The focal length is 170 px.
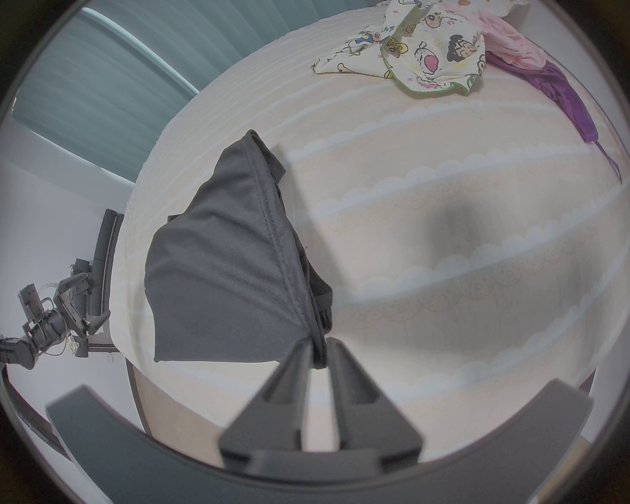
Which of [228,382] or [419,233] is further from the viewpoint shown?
[228,382]

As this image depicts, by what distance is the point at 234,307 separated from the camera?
147 mm

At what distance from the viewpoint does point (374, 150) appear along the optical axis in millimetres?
140

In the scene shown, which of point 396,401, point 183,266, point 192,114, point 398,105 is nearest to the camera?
point 396,401

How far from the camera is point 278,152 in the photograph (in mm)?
187

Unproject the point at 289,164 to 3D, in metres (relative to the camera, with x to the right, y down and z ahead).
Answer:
(-0.028, -0.098, 0.175)

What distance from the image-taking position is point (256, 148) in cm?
14.1

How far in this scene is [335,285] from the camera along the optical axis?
129 millimetres

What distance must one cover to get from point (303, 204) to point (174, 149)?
628mm

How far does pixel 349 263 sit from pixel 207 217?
16.0 cm

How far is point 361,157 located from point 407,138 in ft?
0.16

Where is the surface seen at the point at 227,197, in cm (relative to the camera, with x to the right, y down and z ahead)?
(-9.2, -5.8, 16.4)

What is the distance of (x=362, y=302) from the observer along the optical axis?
0.12 m

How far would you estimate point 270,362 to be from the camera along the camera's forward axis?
0.406 ft

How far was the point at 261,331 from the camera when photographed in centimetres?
13.2

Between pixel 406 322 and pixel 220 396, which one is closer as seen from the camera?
pixel 406 322

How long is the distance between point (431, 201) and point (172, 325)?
313 mm

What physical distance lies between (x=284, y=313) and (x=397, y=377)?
0.312ft

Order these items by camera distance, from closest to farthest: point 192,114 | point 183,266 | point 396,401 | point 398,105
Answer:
point 396,401
point 398,105
point 183,266
point 192,114

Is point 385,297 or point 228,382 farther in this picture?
point 228,382

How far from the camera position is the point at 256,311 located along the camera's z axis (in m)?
0.14

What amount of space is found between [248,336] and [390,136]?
8.98 inches

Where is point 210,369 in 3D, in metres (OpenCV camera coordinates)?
(-0.121, 0.135, 0.154)
